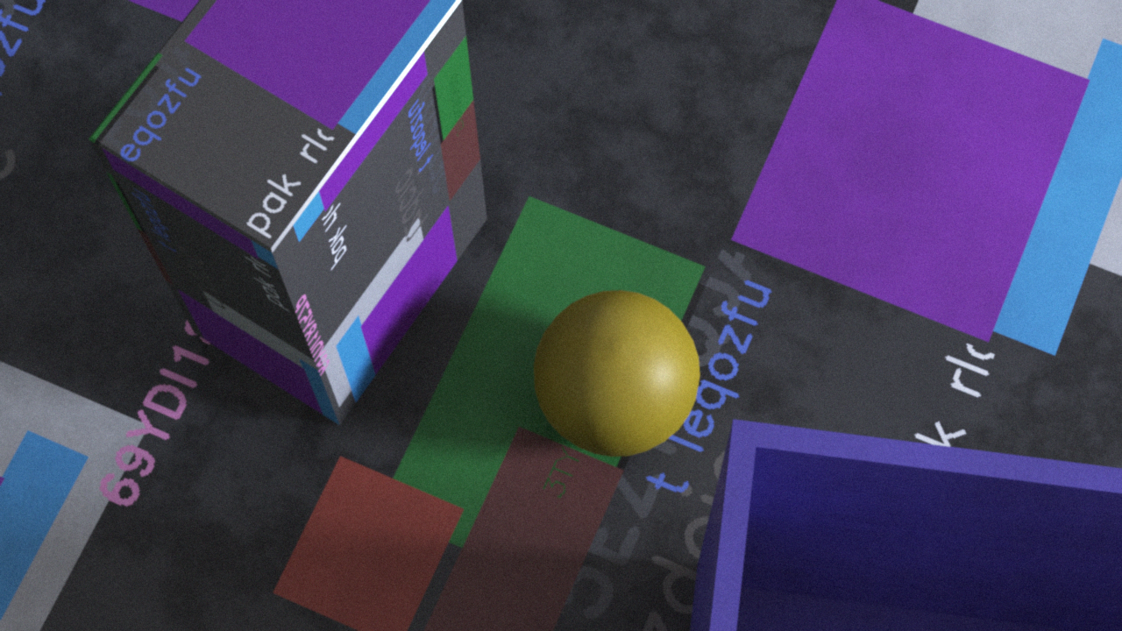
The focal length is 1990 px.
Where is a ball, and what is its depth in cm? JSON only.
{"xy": [616, 373], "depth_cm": 65.0}
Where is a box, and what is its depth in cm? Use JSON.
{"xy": [303, 179], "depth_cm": 55.5}
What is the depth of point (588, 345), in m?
0.65
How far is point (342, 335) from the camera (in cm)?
64.7
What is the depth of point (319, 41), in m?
0.57
